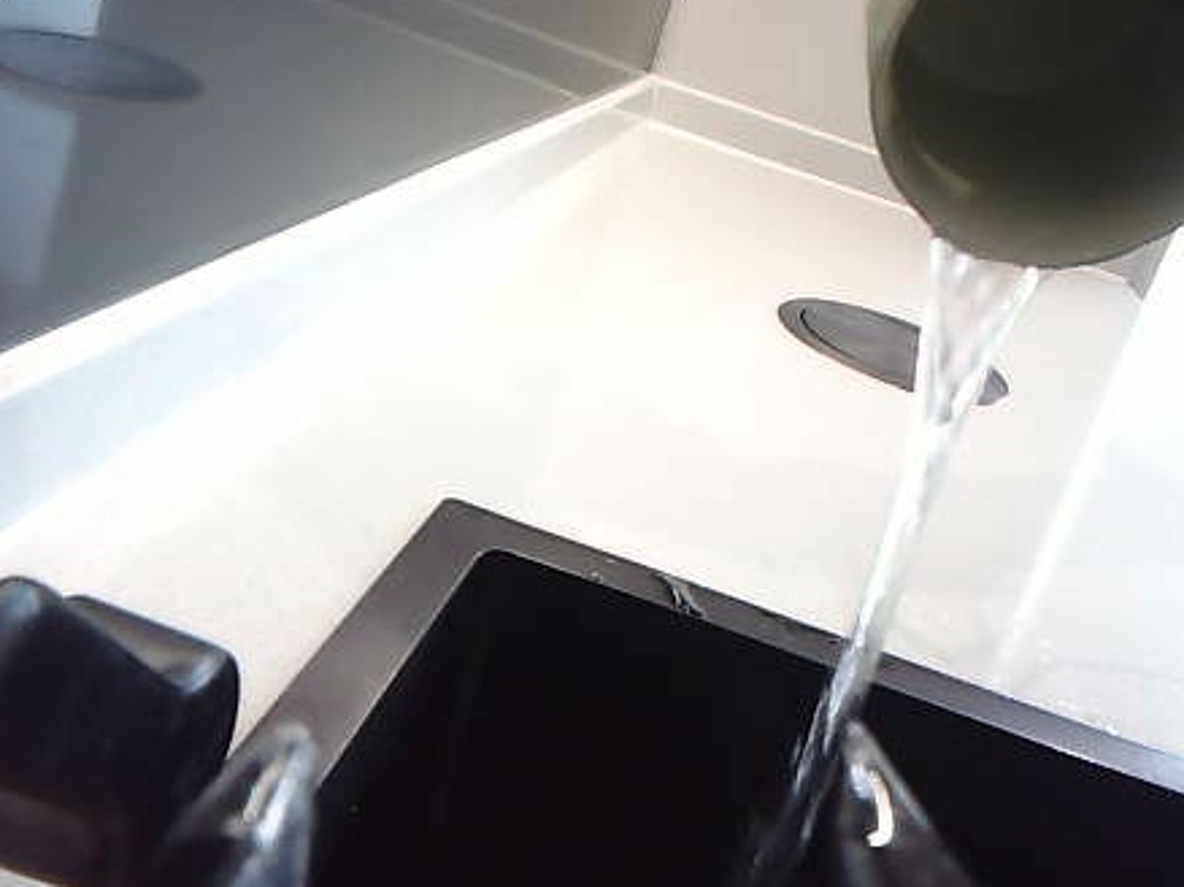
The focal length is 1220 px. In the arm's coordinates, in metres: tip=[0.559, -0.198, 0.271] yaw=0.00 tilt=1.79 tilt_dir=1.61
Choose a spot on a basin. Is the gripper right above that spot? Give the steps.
Basin: pixel (555, 728)
Where the gripper would land: below the picture
Offset right in the picture ≈ 0.005 m
Offset up in the picture ≈ 0.308 m
Picture right, in the arm's axes = (cos(yaw), sin(yaw)) = (cos(0.00), sin(0.00)) = (1.000, 0.000)
Picture up, in the arm's axes = (-sin(yaw), cos(yaw)) = (0.000, 1.000)
Move = offset right * picture right + offset up * picture up = 0.005 * (1.000, 0.000) + 0.308 * (0.000, 1.000) = (0.005, 0.308) m
New position = tip + move = (0.559, -0.198) + (0.005, 0.308) = (0.564, 0.110) m
Length of the move = sqrt(0.005^2 + 0.308^2) = 0.308 m
Lined up (within 0.02 m)? 0.308 >= 0.02, so no
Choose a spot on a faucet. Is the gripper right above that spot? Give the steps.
Faucet: pixel (28, 717)
Where the gripper would land: below the picture
Offset right in the picture ≈ -0.069 m
Offset up in the picture ≈ 0.060 m
Picture right, in the arm's axes = (cos(yaw), sin(yaw)) = (cos(0.00), sin(0.00)) = (1.000, 0.000)
Picture up, in the arm's axes = (-sin(yaw), cos(yaw)) = (0.000, 1.000)
Move = offset right * picture right + offset up * picture up = -0.069 * (1.000, 0.000) + 0.060 * (0.000, 1.000) = (-0.069, 0.060) m
New position = tip + move = (0.559, -0.198) + (-0.069, 0.060) = (0.490, -0.138) m
Length of the move = sqrt((-0.069)^2 + 0.060^2) = 0.091 m
Lined up (within 0.02 m)? 0.091 >= 0.02, so no
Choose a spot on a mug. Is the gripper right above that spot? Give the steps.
Mug: pixel (1074, 25)
Where the gripper would land: below the picture
Offset right in the picture ≈ 0.092 m
Offset up in the picture ≈ 0.226 m
Picture right, in the arm's axes = (cos(yaw), sin(yaw)) = (cos(0.00), sin(0.00)) = (1.000, 0.000)
Picture up, in the arm's axes = (-sin(yaw), cos(yaw)) = (0.000, 1.000)
Move = offset right * picture right + offset up * picture up = 0.092 * (1.000, 0.000) + 0.226 * (0.000, 1.000) = (0.092, 0.226) m
New position = tip + move = (0.559, -0.198) + (0.092, 0.226) = (0.651, 0.028) m
Length of the move = sqrt(0.092^2 + 0.226^2) = 0.244 m
Lined up (within 0.02 m)? 0.244 >= 0.02, so no
